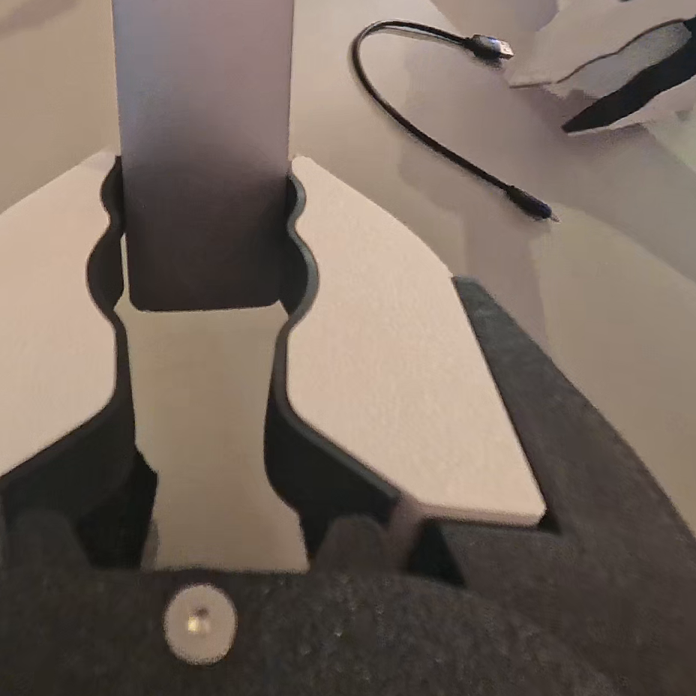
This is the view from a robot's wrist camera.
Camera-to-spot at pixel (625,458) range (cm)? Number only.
8.1
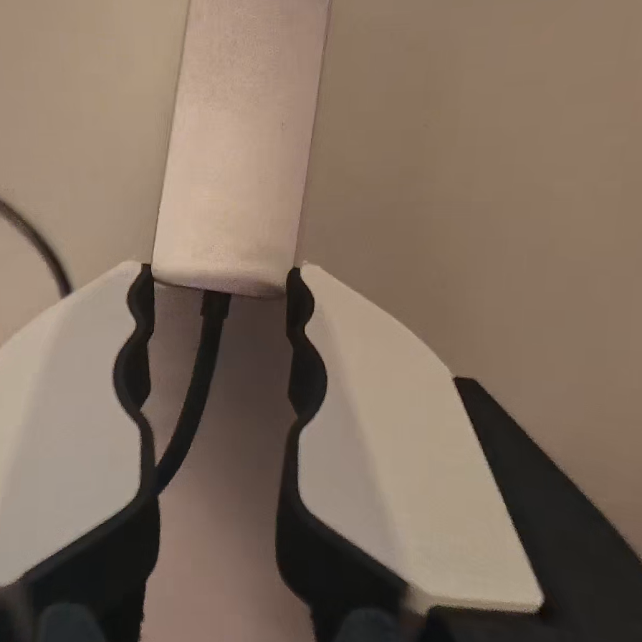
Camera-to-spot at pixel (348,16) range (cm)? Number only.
18.2
